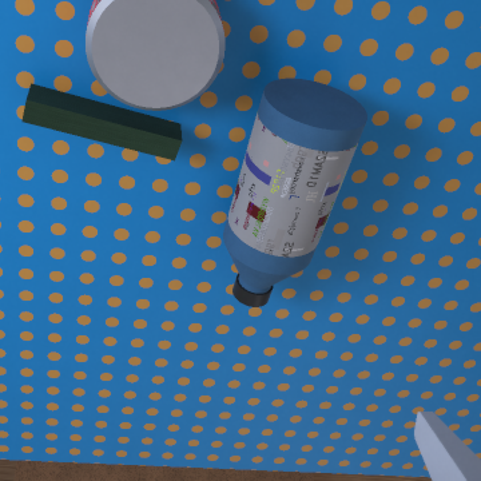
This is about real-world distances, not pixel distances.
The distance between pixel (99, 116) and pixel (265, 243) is 14.1 cm.
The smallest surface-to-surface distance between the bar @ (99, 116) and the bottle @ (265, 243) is 4.5 cm.
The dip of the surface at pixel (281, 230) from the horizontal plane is 10°.
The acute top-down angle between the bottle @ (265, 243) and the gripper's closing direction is 80°.
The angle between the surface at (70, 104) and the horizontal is 89°.
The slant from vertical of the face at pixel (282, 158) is 56°.
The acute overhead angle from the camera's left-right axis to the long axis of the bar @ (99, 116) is 21°.
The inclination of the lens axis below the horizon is 51°.
